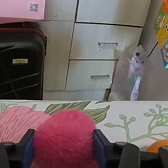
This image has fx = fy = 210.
From the camera's viewpoint, the farther of the surface at 26,123 and the surface at 139,61 is the surface at 139,61.
Along the camera's viewing axis, the fluffy pink pompom seen at 64,140 is 0.128 meters out.
The range from the camera to the floral tablecloth seen at 157,117 is 0.248 meters.
From the viewpoint of this photo, the surface at 22,82 is 0.673 meters away.
Of the surface at 7,25 and the surface at 98,151, the camera is farther from the surface at 7,25.
Looking through the camera, the surface at 21,135 is about 0.186 meters away.
The distance between the lens and the surface at 21,42 is 0.615 meters.
Measured point to point, the fluffy pink pompom seen at 64,140 and the surface at 22,82 are 0.579 meters apart.
